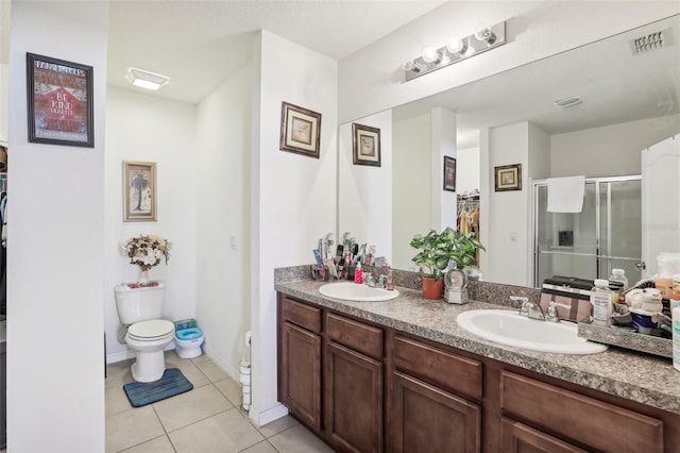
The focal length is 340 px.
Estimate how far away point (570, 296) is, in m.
1.477
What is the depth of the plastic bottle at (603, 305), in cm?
121.0
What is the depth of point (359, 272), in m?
2.311
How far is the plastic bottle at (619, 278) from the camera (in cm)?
141.8
